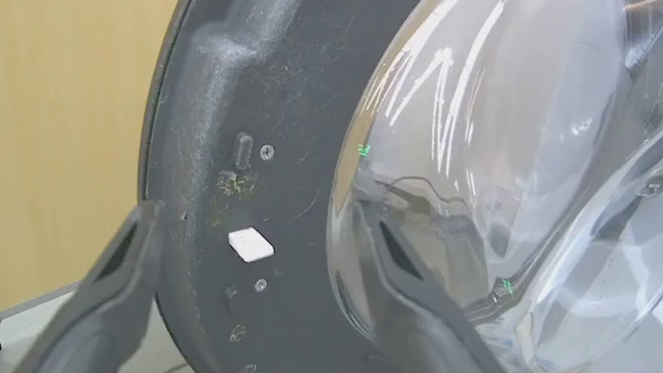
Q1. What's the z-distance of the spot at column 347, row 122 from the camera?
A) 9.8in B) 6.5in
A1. A

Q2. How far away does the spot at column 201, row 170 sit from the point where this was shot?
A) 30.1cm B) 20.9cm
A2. B

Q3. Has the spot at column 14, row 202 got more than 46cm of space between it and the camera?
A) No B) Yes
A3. B

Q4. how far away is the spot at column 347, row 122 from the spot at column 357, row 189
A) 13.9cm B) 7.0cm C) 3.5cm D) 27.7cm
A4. C

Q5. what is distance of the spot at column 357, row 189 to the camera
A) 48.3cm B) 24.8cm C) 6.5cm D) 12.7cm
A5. B

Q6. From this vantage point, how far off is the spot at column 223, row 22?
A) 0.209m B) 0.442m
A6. A

